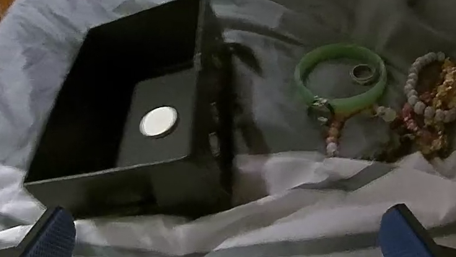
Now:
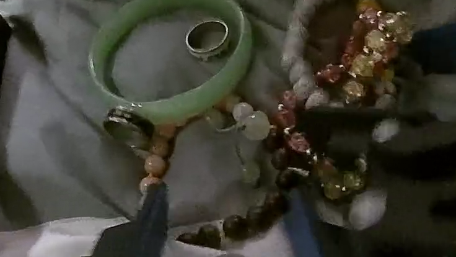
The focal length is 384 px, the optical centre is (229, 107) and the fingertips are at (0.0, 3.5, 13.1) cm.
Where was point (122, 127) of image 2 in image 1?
[321, 110]
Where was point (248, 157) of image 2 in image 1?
[384, 130]
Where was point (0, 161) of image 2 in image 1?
[248, 117]
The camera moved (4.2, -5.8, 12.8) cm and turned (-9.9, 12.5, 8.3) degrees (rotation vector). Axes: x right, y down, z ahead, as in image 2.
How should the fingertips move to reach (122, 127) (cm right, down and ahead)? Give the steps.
In image 1: (321, 110)
Lens distortion: small
Without the rotation = (321, 110) rotated by (9.9, -12.5, -8.3) degrees = (231, 37)
Parallax in x = 231 - 122 = 109 px
Pixels from centre = 231 - 229 = 2 px
Depth = (focal length * move right - pixels from centre * move ahead) / parallax = (384 * 4.2 - 2 * 12.8) / 109 = (1612.8 - 25.6) / 109 = 1587.2 / 109 = 14.6 cm
Right of the camera ≈ -4.2 cm
Down from the camera ≈ 0.8 cm
Offset = (right, down, depth) - fingertips = (-4.2, 0.8, 14.6) - (0.0, 3.5, 13.1) = (-4.2, -2.7, 1.5) cm
Would the fingertips close on that exact spot? no
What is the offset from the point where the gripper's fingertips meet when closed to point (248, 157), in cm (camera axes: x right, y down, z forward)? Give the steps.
In image 1: (384, 130)
Lens distortion: noticeable, but triangulation still works here
Without the rotation = (384, 130) rotated by (9.9, -12.5, -8.3) degrees = (291, 48)
Parallax in y = 48 - 157 = -109 px
Pixels from centre = 48 - 107 = -59 px
Depth = (focal length * move down - pixels from centre * move ahead) / parallax = (384 * (-5.8) - (-59) * 12.8) / (-109) = (-2227.2 - (-755.2)) / (-109) = -1472 / (-109) = 13.5 cm
Right of the camera = (x - centre x) * depth / focal length = (248 - 229) * 13.5 / 384 = 0.7 cm
Down from the camera = (y - centre y) * depth / focal length = (157 - 107) * 13.5 / 384 = 1.8 cm
Offset = (right, down, depth) - fingertips = (0.7, 1.8, 13.5) - (0.0, 3.5, 13.1) = (0.7, -1.7, 0.4) cm
Would the fingertips close on that exact spot? maybe
